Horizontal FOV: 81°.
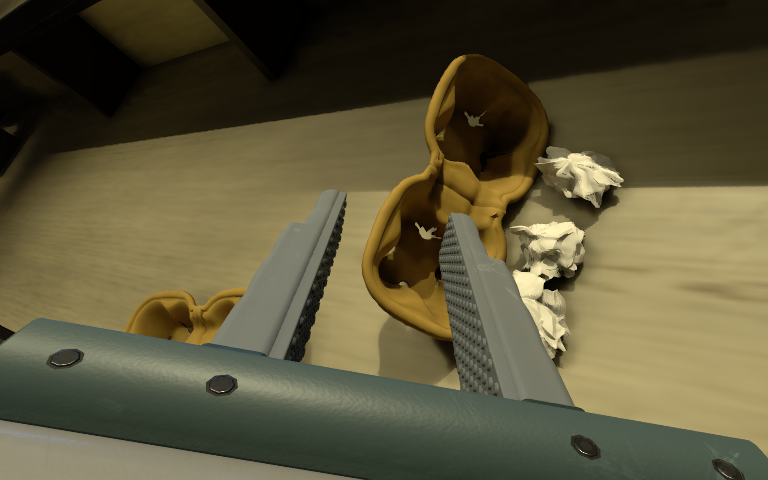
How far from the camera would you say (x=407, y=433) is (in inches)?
2.67

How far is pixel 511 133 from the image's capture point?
37.2 cm

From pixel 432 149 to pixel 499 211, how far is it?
0.068 meters

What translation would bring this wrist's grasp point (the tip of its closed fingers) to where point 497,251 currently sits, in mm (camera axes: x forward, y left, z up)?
(119, -78, -15)

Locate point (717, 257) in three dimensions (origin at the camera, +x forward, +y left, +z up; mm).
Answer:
(263, -195, -10)

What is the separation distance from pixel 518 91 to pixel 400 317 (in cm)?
20.2

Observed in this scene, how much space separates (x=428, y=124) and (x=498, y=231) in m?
0.092

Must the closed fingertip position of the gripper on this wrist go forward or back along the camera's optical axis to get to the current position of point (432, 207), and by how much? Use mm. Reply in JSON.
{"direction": "forward", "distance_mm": 117}

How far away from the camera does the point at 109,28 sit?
2.854ft

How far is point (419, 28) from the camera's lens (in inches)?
20.47

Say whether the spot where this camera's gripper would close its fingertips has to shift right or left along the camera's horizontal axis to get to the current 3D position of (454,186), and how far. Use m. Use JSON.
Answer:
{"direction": "right", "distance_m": 0.047}

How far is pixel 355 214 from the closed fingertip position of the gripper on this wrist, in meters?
0.227

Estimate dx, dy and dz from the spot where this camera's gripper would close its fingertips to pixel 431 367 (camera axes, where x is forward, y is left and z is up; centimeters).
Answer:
(11.3, -2.9, -9.8)

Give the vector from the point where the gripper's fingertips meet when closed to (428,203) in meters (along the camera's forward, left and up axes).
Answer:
(0.116, -0.027, 0.020)

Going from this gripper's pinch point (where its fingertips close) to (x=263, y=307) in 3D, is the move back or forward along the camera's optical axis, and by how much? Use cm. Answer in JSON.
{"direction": "back", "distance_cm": 9.9}

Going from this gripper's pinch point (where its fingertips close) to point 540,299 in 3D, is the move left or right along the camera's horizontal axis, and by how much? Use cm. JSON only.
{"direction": "right", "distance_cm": 9.7}

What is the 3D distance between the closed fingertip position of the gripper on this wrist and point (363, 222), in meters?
0.215

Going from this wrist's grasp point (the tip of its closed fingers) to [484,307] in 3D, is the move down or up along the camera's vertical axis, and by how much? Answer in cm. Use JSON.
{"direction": "down", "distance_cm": 2.6}

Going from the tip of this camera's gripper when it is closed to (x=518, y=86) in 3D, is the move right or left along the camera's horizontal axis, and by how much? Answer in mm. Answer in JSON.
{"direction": "right", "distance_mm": 100}

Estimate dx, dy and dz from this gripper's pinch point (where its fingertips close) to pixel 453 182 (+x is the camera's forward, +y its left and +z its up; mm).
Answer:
(123, -47, 36)
